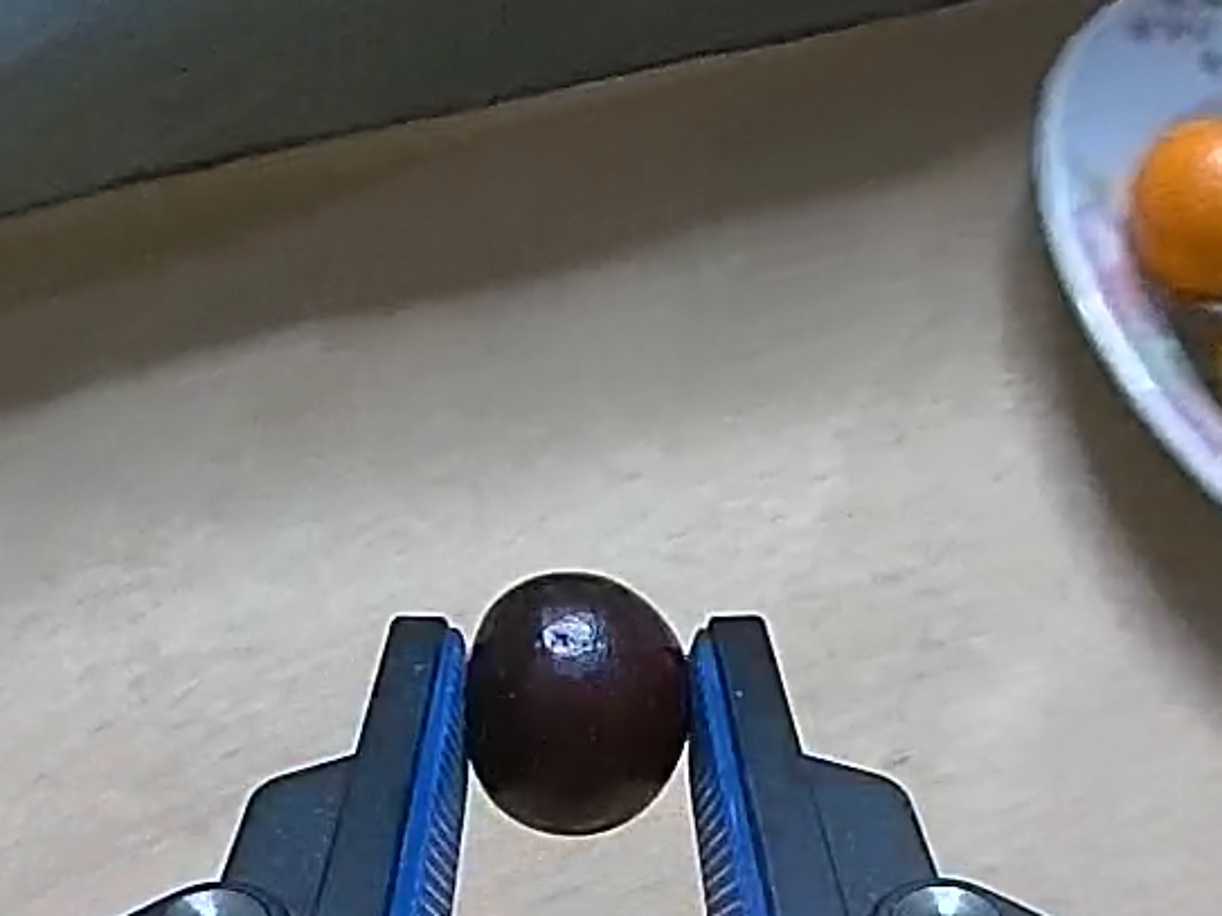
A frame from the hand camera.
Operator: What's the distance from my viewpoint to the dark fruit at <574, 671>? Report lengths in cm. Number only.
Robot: 11.3
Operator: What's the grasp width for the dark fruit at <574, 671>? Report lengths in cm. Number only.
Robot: 1.9
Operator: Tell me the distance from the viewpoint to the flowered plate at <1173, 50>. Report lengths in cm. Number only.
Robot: 27.7
